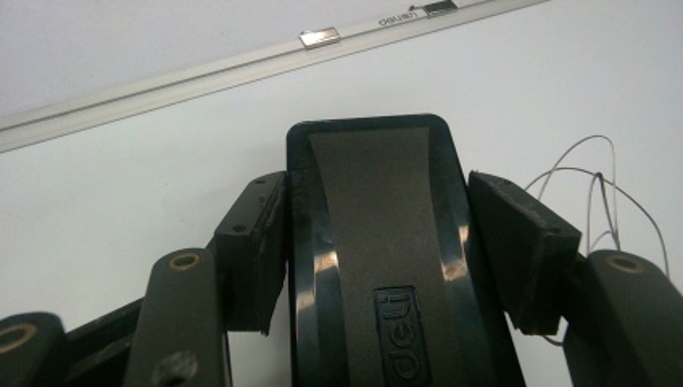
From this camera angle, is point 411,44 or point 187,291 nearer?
point 187,291

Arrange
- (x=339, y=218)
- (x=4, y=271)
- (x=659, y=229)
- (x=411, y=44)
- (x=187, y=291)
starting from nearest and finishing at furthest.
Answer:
(x=187, y=291) < (x=339, y=218) < (x=4, y=271) < (x=659, y=229) < (x=411, y=44)

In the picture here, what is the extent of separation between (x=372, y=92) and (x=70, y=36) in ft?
0.53

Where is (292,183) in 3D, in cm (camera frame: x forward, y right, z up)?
(8.9, -1.3, 0.3)

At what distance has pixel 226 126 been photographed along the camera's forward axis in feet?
0.48

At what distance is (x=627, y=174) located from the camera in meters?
0.15

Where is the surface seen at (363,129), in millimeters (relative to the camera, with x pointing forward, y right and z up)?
(97, 6, 18)

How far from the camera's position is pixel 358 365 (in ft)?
0.22

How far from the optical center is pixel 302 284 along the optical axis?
0.248 ft

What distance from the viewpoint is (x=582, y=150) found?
0.509 ft

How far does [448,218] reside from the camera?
0.08m

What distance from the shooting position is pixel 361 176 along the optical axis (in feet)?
0.29

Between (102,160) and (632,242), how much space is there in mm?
210

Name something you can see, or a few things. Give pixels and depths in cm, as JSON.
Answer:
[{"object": "black whiteboard eraser", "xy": [379, 234], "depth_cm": 8.1}]

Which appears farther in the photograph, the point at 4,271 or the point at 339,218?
the point at 4,271

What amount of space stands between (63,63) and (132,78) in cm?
3.8

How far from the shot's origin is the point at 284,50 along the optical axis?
0.16 m
